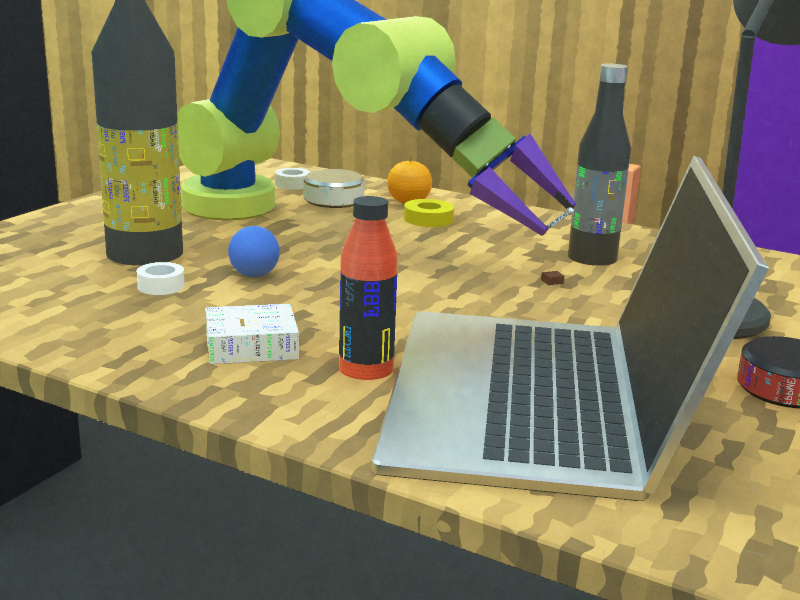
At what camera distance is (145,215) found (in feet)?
3.760

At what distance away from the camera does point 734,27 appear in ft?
12.569

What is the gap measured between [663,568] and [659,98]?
351.0cm

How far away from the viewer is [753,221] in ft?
8.929

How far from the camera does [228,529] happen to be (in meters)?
2.162

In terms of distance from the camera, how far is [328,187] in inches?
54.71

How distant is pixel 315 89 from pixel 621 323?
321.3 cm

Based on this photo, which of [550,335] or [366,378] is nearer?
[366,378]

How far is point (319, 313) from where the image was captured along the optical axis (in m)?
1.054

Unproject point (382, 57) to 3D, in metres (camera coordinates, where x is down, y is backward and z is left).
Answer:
(-0.256, -1.080, 0.018)

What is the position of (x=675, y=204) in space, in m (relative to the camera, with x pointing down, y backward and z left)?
(-0.088, -0.950, -0.255)

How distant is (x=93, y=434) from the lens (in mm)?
2511

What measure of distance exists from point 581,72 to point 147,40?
3.065 m

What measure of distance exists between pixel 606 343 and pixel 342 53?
42.5 centimetres

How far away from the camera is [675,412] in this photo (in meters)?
0.729

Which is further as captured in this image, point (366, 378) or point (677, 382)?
point (366, 378)

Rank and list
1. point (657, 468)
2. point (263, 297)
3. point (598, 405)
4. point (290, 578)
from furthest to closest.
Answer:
point (290, 578), point (263, 297), point (598, 405), point (657, 468)

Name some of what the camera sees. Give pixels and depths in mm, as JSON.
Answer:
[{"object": "can", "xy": [333, 187], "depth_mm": 1390}, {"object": "ball", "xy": [253, 251], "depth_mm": 1111}]
